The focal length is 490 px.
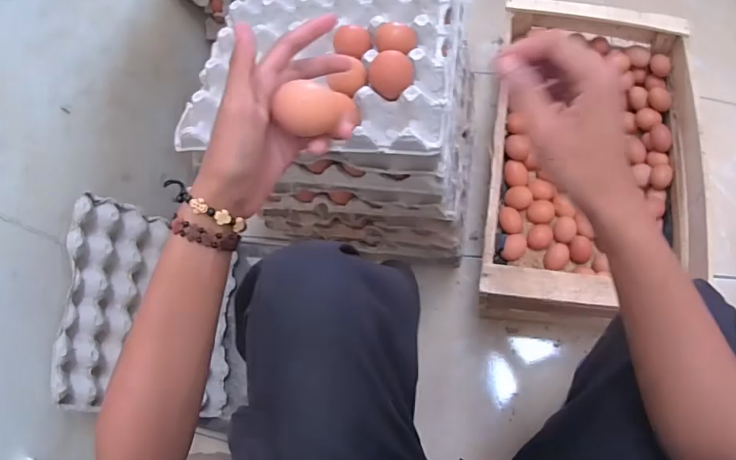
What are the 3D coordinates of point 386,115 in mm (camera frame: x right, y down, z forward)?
(18, -115, 484)

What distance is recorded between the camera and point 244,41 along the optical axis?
295 millimetres

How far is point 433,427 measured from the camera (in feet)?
2.457

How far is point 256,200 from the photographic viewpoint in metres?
0.338

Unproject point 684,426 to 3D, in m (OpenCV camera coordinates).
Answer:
(0.215, 0.134, 0.262)

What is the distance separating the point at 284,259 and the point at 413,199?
23.1cm

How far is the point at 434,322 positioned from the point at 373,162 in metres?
0.391

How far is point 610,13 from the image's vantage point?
2.427 ft

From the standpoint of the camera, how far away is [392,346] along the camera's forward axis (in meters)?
0.414

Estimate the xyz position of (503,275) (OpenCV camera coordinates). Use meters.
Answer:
(0.179, 0.060, 0.628)

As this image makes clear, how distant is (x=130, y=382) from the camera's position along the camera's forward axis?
303 mm

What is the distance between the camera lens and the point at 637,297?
28.6 centimetres

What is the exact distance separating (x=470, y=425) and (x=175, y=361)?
57.2 centimetres

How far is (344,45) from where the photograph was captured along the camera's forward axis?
485mm

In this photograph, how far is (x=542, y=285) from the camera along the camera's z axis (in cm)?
60.3
